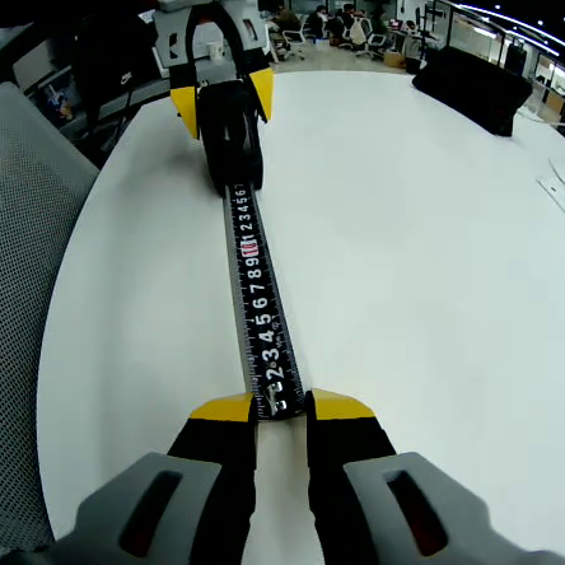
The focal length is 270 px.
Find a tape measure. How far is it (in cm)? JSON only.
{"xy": [265, 341], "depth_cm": 13.5}
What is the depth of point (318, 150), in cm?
25.5
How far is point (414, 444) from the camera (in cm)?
10.1
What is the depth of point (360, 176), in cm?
22.5
